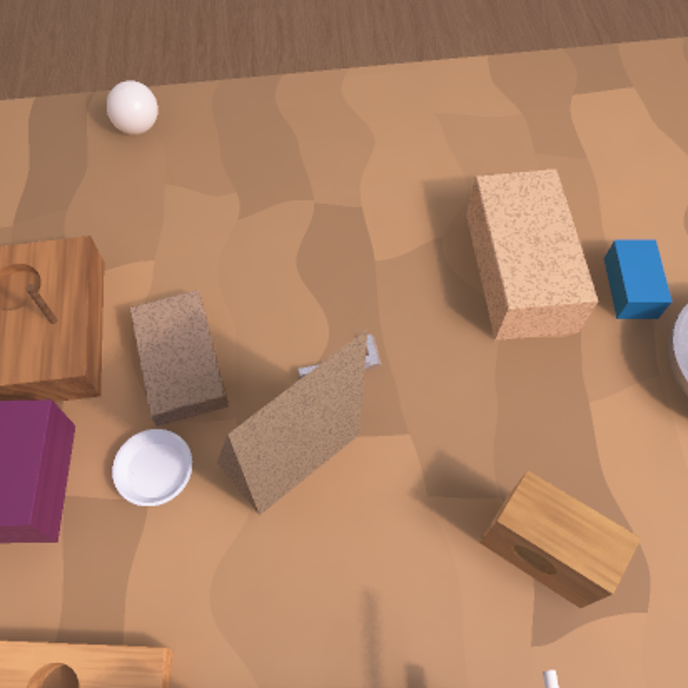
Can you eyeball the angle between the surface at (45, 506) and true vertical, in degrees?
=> 0
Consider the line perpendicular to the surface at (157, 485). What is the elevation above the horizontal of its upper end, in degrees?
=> 89
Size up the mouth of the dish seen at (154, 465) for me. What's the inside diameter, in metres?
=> 0.047
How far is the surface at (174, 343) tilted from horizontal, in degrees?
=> 0
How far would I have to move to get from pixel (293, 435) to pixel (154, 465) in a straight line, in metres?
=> 0.125
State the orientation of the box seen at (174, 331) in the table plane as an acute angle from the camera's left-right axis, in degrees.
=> 73
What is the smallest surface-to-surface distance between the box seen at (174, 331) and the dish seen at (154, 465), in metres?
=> 0.006
